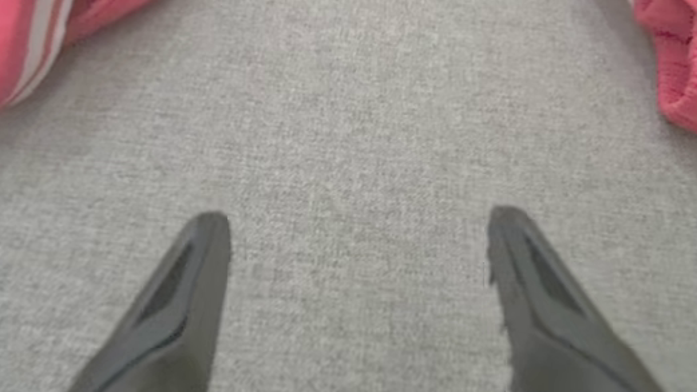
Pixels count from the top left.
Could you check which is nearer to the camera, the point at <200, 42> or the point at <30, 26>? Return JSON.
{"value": "point at <30, 26>"}
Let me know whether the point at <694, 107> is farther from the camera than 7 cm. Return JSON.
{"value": true}
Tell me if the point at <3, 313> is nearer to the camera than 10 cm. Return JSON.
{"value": false}
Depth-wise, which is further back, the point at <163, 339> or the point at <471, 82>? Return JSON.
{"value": "point at <471, 82>"}
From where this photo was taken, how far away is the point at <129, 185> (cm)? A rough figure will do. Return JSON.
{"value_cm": 17}
